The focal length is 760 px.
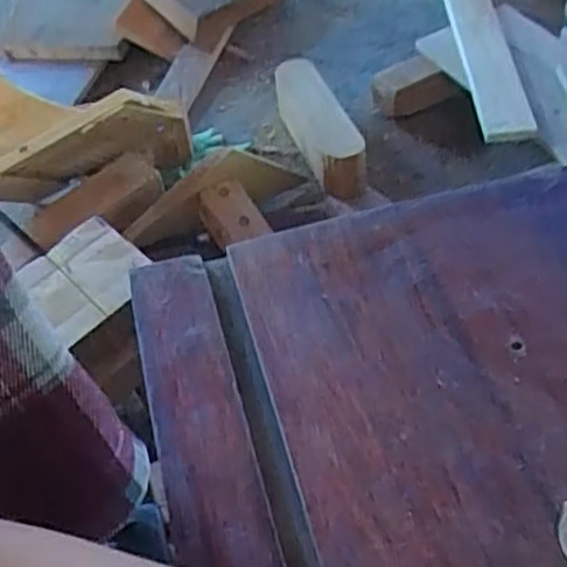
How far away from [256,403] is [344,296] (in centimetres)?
9.8

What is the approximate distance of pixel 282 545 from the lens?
403mm

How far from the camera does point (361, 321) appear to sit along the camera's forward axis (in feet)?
1.630

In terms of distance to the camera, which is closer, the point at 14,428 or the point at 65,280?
the point at 14,428

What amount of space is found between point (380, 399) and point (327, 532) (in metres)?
0.089

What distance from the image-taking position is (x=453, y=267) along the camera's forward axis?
1.719 ft

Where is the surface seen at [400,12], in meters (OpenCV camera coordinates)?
(0.163, -0.377, 1.061)

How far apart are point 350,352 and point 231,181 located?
298 mm

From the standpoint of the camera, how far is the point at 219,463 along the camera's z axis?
0.436 m

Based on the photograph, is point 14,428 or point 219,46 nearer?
point 14,428

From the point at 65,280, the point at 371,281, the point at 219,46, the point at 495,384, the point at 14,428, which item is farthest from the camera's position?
the point at 219,46

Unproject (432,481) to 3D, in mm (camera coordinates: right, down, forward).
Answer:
(83, 110, 424)

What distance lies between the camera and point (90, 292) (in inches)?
24.40

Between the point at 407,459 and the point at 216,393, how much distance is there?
0.399 feet

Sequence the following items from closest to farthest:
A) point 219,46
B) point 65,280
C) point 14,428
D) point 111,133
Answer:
point 14,428, point 65,280, point 111,133, point 219,46

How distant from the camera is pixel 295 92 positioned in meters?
0.901

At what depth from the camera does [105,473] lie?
362 millimetres

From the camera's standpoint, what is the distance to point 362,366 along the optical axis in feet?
1.557

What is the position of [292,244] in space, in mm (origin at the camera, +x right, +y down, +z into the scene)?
(6, -28, 551)

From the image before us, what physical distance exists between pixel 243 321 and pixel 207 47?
624 millimetres

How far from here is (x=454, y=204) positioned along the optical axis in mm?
564

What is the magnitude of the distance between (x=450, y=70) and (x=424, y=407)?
0.554m

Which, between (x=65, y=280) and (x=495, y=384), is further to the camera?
(x=65, y=280)
